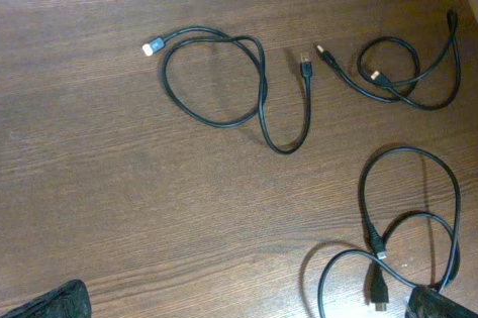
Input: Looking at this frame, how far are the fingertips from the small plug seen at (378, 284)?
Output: 379 mm from the fingertips.
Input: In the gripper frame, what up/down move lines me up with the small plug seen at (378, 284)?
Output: You'd move 225 mm down.
